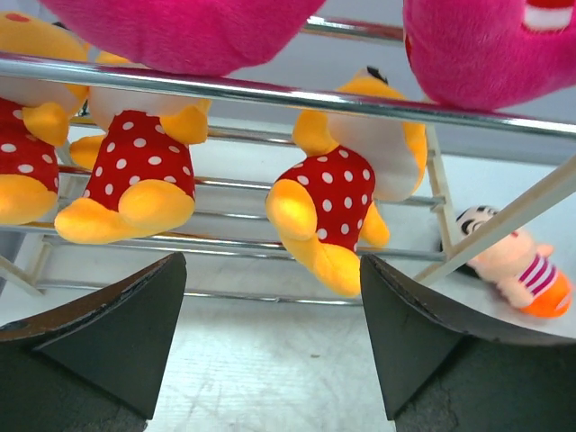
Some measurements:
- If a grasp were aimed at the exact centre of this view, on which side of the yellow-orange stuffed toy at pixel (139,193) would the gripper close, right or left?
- Right.
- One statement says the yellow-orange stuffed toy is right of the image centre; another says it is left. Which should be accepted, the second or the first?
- The second.
